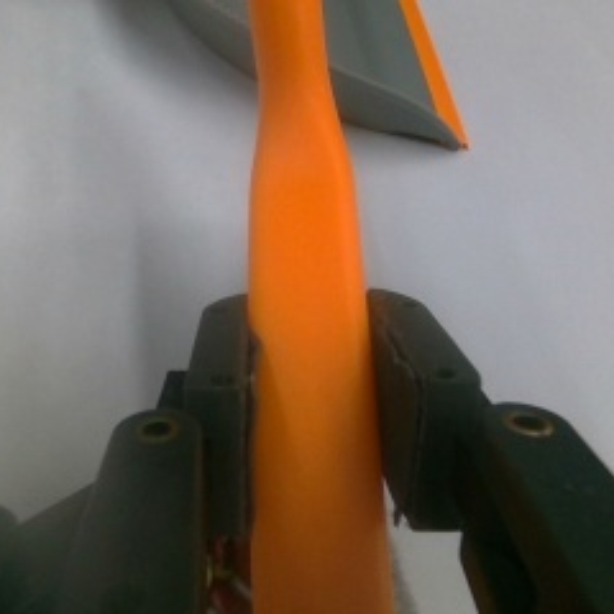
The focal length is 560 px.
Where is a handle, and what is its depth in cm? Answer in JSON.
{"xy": [310, 321], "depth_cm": 8.9}
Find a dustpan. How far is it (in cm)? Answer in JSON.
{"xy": [359, 57], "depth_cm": 24.7}
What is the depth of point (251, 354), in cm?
8.8
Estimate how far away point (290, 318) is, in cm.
8.9
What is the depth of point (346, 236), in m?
0.094
